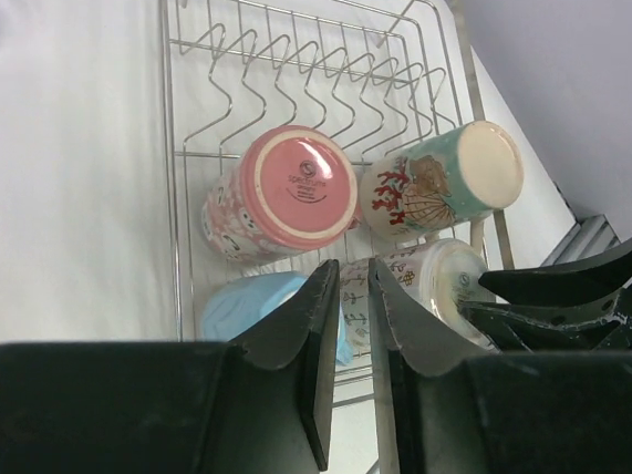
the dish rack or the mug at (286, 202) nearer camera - The mug
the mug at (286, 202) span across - 7.6cm
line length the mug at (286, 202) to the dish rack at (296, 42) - 27.2cm
